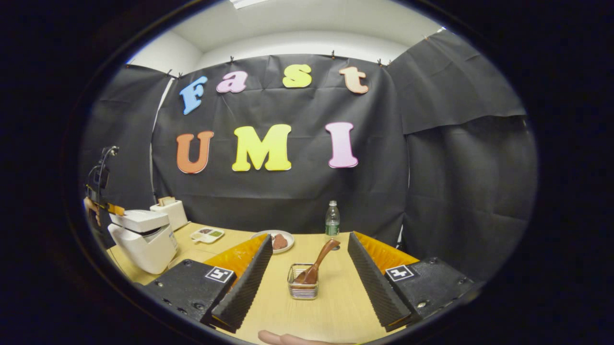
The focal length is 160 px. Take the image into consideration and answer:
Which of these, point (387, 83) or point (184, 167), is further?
point (387, 83)

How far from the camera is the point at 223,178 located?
0.822 meters

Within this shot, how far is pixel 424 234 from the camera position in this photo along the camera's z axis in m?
0.640

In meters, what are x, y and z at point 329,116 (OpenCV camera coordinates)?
(0.133, -0.410, 0.880)

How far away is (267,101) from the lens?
2.868ft

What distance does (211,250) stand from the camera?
481 mm

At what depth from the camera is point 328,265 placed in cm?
45.0

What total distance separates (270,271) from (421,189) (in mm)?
892

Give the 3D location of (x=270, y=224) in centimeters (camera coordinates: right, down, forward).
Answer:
(-22.0, 33.3, 84.8)

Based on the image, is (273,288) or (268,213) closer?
(273,288)

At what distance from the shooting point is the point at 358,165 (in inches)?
34.15

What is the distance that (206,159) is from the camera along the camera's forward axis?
2.614 ft

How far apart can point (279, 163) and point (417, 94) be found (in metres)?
1.029

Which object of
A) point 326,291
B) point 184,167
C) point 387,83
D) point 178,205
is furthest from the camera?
point 387,83

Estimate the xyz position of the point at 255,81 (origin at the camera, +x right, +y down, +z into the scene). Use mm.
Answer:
(-372, -759, 862)

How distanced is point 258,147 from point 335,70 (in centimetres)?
87.0

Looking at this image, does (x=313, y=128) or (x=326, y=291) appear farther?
(x=313, y=128)

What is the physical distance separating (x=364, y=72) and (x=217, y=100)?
111.9 centimetres

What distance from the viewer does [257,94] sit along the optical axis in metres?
0.862

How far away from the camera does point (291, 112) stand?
0.883 meters

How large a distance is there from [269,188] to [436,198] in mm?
942

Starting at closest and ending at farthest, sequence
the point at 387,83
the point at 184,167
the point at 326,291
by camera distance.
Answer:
the point at 326,291 → the point at 184,167 → the point at 387,83

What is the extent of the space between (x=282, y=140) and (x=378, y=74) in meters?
0.975
